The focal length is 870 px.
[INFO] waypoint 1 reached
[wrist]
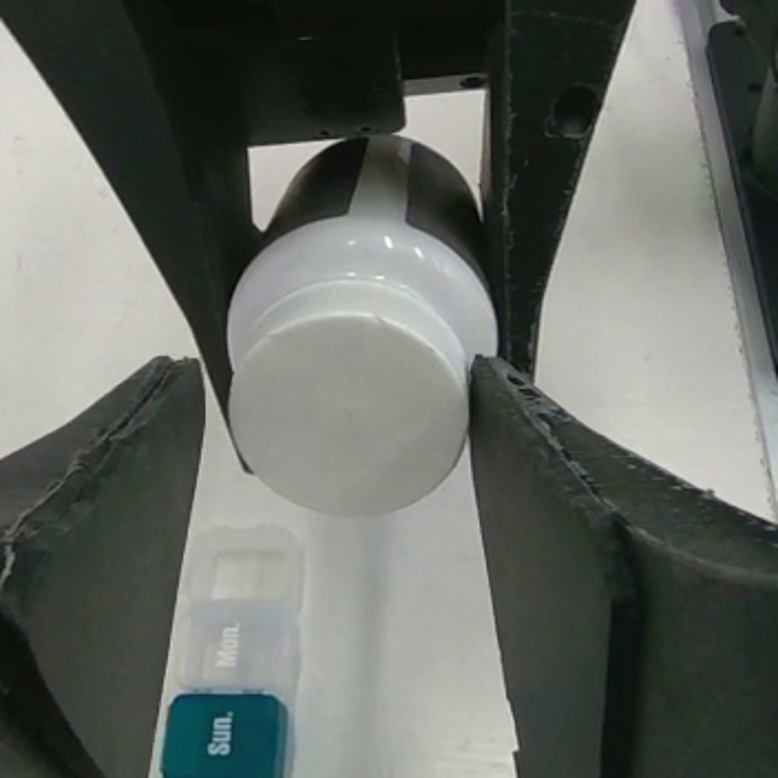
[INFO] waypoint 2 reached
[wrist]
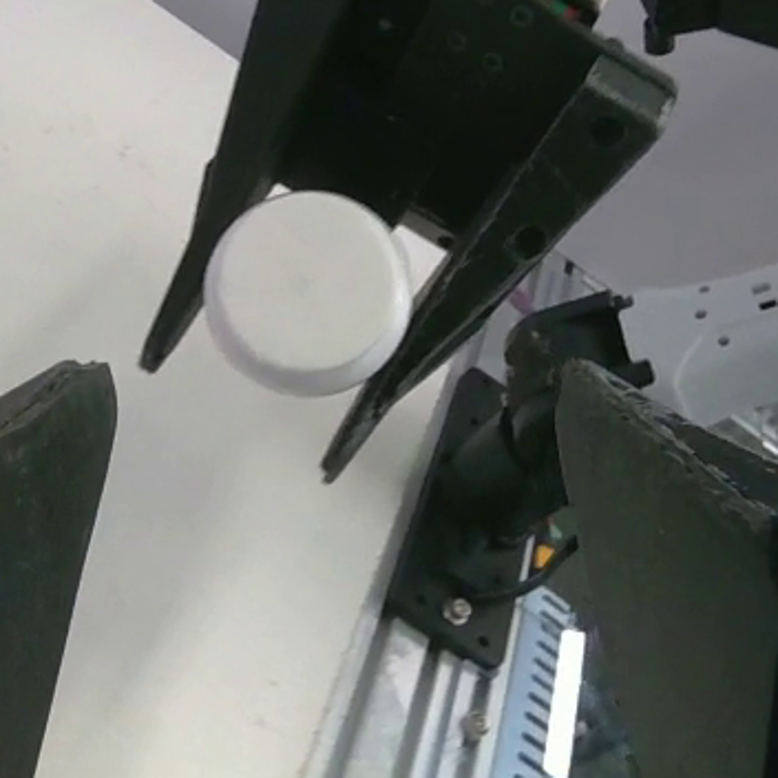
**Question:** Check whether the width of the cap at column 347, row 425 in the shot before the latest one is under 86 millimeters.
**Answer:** Yep.

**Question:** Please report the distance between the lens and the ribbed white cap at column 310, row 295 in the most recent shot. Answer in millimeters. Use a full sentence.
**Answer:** The estimated depth of the ribbed white cap at column 310, row 295 in the most recent shot from the camera is 191 millimeters.

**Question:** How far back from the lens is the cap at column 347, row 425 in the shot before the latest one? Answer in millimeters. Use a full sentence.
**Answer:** The estimated depth of the cap at column 347, row 425 in the shot before the latest one from the camera is 143 millimeters.

